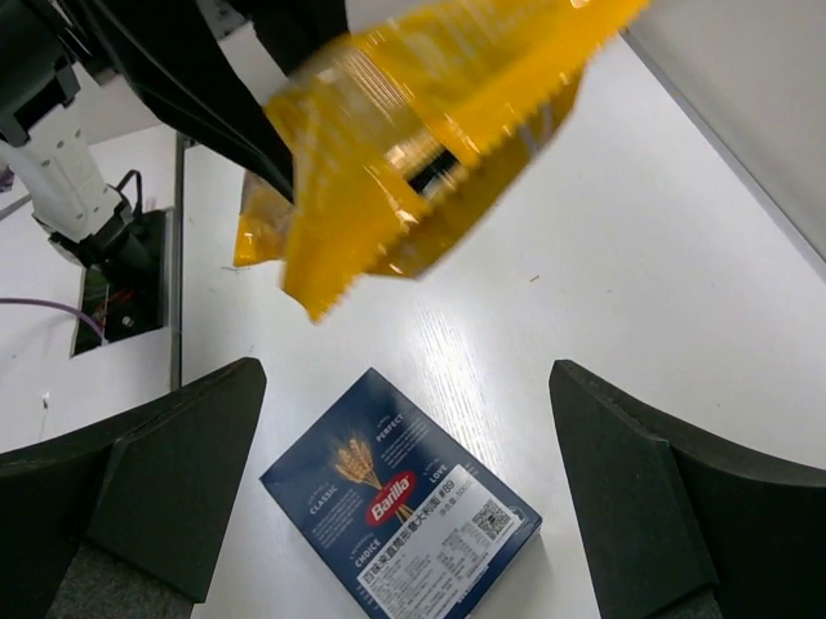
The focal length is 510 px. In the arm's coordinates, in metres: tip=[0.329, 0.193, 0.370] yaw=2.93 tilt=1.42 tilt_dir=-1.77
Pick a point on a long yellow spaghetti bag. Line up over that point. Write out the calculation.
Long yellow spaghetti bag: at (408, 123)
Spot straight below the gripper: (404, 370)
Gap right in the image ≈ 0.011 m
Gap up in the image ≈ 0.020 m
Image right, in the arm's axes = (cos(yaw), sin(yaw)) = (cos(2.93), sin(2.93)) = (-0.978, 0.210)
Image up, in the arm's axes = (-sin(yaw), cos(yaw)) = (-0.210, -0.978)
Move = gap right * image right + gap up * image up = 0.011 * (-0.978, 0.210) + 0.020 * (-0.210, -0.978) = (-0.015, -0.017) m
Goal = tip + move = (0.329, 0.193) + (-0.015, -0.017) = (0.314, 0.176) m
Length of the move = sqrt((-0.015)^2 + (-0.017)^2) = 0.023 m
Already lined up (within 0.02 m)? 0.023 >= 0.02, so no
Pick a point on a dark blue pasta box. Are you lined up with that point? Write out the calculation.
Dark blue pasta box: at (414, 525)
Spot straight below the gripper: (404, 370)
Gap right in the image ≈ -0.034 m
Gap up in the image ≈ -0.003 m
Image right, in the arm's axes = (cos(yaw), sin(yaw)) = (cos(2.93), sin(2.93)) = (-0.978, 0.210)
Image up, in the arm's axes = (-sin(yaw), cos(yaw)) = (-0.210, -0.978)
Move = gap right * image right + gap up * image up = -0.034 * (-0.978, 0.210) + (-0.003) * (-0.210, -0.978) = (0.034, -0.004) m
Goal = tip + move = (0.329, 0.193) + (0.034, -0.004) = (0.363, 0.189) m
Length of the move = sqrt(0.034^2 + (-0.004)^2) = 0.034 m
Lined up (within 0.02 m)? 0.034 >= 0.02, so no
